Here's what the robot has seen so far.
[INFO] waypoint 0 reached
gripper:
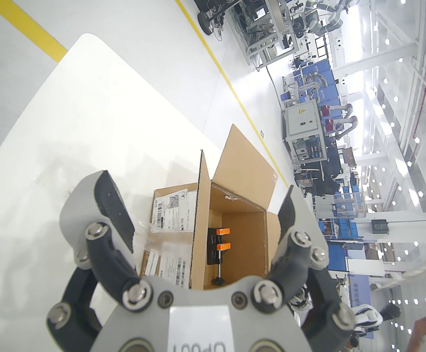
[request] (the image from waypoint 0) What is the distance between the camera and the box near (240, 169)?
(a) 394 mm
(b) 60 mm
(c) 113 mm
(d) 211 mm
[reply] (a) 394 mm
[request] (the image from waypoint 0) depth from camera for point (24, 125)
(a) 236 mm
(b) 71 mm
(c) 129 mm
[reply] (a) 236 mm
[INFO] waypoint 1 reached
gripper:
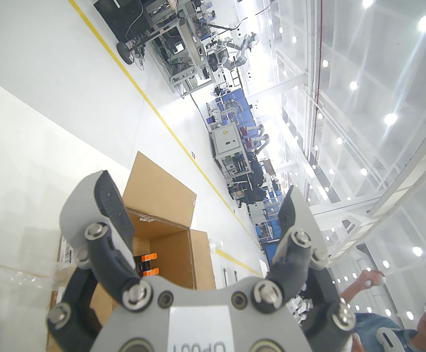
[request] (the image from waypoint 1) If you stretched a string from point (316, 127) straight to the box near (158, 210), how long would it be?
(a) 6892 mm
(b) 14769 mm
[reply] (a) 6892 mm
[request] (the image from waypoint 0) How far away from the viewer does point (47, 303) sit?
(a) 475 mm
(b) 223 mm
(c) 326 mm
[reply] (b) 223 mm
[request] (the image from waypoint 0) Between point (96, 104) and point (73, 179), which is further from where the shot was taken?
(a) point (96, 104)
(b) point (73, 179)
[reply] (a) point (96, 104)
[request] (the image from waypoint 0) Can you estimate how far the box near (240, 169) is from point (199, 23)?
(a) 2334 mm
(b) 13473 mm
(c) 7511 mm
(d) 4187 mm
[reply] (a) 2334 mm
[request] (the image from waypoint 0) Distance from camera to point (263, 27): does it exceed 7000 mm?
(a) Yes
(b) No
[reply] (b) No
